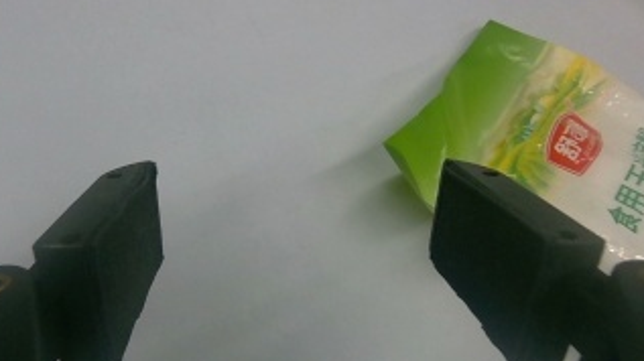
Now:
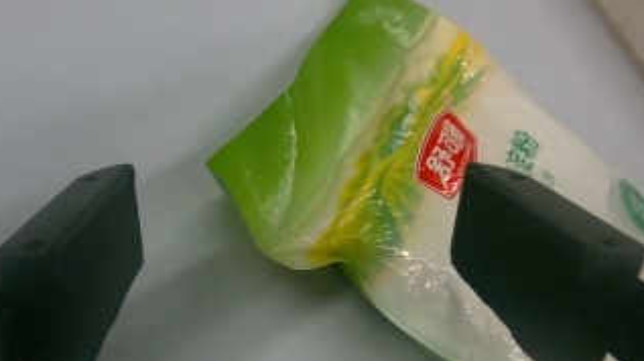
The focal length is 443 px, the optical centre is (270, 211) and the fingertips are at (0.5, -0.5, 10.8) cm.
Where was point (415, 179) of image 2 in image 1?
[545, 159]
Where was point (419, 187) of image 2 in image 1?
[549, 165]
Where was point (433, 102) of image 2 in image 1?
[557, 105]
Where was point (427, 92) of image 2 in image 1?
[550, 98]
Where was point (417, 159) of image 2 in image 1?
[546, 145]
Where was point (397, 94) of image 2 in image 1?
[523, 101]
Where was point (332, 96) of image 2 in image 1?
[469, 104]
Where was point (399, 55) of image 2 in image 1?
[522, 75]
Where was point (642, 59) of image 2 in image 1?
out of view
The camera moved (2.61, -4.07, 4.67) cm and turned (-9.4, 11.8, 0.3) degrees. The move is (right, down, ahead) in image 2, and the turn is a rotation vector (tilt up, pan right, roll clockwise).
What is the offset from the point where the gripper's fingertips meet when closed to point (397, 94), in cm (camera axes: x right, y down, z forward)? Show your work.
In image 1: (523, 101)
Lens distortion: small
Corrected for the turn = (523, 101) rotated by (9.4, -11.8, -0.3) degrees = (422, 33)
Disparity in y = 33 - 94 = -61 px
Pixels from centre = 33 - 211 = -178 px
Depth = (focal length · move down - pixels from centre · move ahead) / disparity = (443 · (-4.07) - (-178) · 4.67) / (-61) = (-1803.01 - (-831.26)) / (-61) = -971.75 / (-61) = 15.9 cm
Right of the camera = (x - centre x) · depth / focal length = (397 - 270) · 15.9 / 443 = 4.6 cm
Down from the camera = (y - centre y) · depth / focal length = (94 - 211) · 15.9 / 443 = -4.2 cm
Offset = (right, down, depth) - fingertips = (4.6, -4.2, 15.9) - (0.5, -0.5, 10.8) = (4.1, -3.7, 5.1) cm
Between the fingers? no
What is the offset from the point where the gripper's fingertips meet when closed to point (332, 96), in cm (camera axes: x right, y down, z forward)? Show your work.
In image 1: (469, 104)
Lens distortion: small
Corrected for the turn = (469, 104) rotated by (9.4, -11.8, -0.3) degrees = (374, 33)
Disparity in y = 33 - 96 = -63 px
Pixels from centre = 33 - 211 = -178 px
Depth = (focal length · move down - pixels from centre · move ahead) / disparity = (443 · (-4.07) - (-178) · 4.67) / (-63) = (-1803.01 - (-831.26)) / (-63) = -971.75 / (-63) = 15.4 cm
Right of the camera = (x - centre x) · depth / focal length = (332 - 270) · 15.4 / 443 = 2.2 cm
Down from the camera = (y - centre y) · depth / focal length = (96 - 211) · 15.4 / 443 = -4.0 cm
Offset = (right, down, depth) - fingertips = (2.2, -4.0, 15.4) - (0.5, -0.5, 10.8) = (1.7, -3.5, 4.6) cm
Between the fingers? no
